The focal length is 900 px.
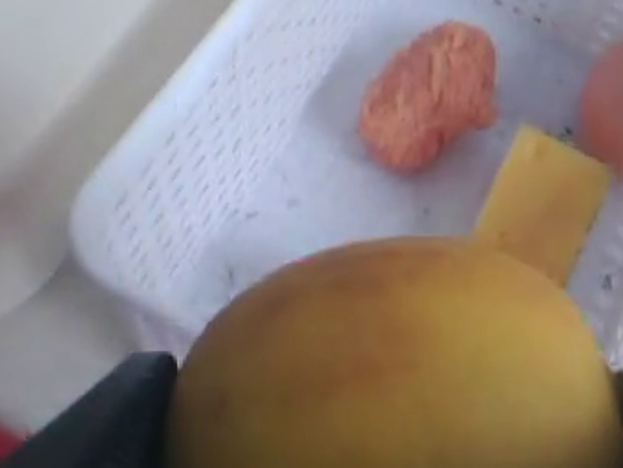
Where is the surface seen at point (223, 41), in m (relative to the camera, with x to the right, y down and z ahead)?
(-0.023, -0.050, 0.235)

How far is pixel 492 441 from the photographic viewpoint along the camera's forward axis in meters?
0.090

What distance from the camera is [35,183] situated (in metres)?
0.243

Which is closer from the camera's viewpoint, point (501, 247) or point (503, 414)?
point (503, 414)

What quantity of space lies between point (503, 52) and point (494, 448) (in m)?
0.280

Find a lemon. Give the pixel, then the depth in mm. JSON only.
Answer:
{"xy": [397, 379], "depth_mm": 91}

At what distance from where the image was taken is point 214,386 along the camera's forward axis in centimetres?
9.9

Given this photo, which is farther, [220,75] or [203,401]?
[220,75]

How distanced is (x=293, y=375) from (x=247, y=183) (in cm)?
20.9

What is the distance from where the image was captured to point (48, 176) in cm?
24.7

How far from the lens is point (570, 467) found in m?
0.093

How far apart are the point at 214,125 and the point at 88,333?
3.11 inches

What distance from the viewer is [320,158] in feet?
1.039

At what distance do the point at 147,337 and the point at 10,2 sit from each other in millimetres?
86

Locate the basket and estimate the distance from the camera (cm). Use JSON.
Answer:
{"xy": [232, 158], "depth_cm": 27.7}

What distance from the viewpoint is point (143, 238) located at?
9.35 inches

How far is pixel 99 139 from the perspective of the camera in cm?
26.6

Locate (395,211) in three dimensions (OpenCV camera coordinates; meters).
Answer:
(0.029, -0.008, 0.309)

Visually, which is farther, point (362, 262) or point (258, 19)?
point (258, 19)
